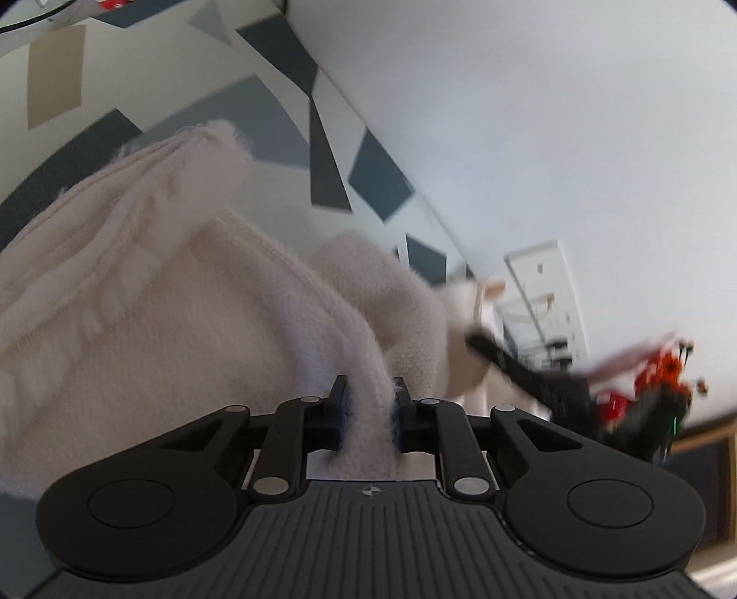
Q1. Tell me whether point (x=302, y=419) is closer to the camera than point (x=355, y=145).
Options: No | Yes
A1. Yes

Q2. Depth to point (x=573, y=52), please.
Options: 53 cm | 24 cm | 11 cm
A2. 24 cm

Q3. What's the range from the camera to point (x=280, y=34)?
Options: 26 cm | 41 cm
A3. 26 cm

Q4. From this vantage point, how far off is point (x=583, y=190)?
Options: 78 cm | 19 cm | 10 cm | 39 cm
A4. 39 cm

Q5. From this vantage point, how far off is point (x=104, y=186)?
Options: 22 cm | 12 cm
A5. 12 cm

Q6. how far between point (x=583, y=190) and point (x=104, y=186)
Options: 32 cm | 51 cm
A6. 51 cm

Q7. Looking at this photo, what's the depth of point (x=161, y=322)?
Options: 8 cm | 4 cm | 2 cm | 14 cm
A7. 14 cm

